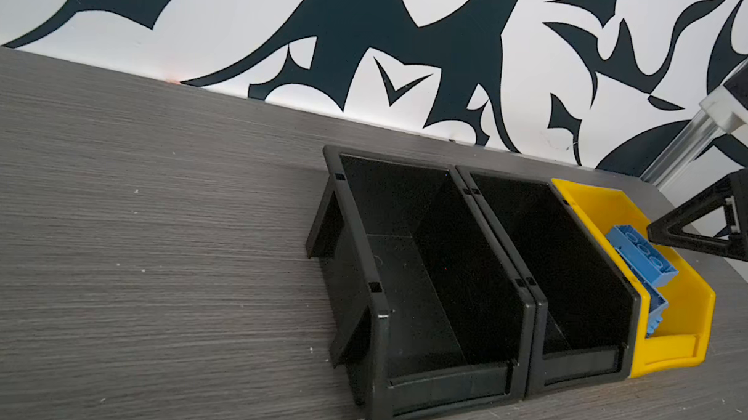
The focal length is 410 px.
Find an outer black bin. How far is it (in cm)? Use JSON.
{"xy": [431, 299], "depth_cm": 35.8}
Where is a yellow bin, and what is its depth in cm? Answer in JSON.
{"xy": [678, 345], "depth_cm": 38.2}
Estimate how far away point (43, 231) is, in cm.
26.7
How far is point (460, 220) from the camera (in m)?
0.34
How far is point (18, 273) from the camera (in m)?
0.24
